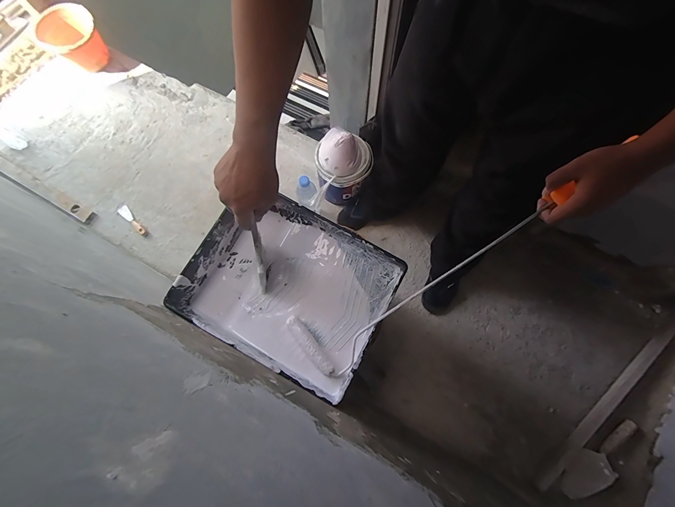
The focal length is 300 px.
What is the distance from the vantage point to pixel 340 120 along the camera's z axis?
1.097 m

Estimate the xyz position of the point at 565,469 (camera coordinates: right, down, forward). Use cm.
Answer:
(65.5, 62.1, 86.2)

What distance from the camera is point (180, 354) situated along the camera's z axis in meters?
0.326

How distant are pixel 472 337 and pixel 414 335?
7.56 inches

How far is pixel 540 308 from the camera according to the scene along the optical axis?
1.021m

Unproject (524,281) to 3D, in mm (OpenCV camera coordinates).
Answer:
(652, 96, 1046)

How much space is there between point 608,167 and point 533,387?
817mm

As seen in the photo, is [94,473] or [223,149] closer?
[94,473]

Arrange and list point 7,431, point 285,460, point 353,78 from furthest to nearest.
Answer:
point 353,78 → point 285,460 → point 7,431

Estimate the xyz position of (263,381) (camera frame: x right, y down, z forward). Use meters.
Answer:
(-0.098, 0.169, 0.396)

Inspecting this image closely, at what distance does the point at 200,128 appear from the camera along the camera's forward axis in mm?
1333

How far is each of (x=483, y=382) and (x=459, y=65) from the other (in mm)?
898

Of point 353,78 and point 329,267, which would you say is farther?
point 353,78

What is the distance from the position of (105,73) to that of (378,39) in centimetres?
144.7

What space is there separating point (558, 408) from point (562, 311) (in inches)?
12.14

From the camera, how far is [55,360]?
0.584ft

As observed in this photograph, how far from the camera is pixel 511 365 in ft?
3.156

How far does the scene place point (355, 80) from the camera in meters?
0.902

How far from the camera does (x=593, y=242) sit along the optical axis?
103.2cm

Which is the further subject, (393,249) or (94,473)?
(393,249)

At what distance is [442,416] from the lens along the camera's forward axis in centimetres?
91.2

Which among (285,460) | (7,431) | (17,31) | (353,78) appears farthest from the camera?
(17,31)

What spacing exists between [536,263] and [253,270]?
978 millimetres
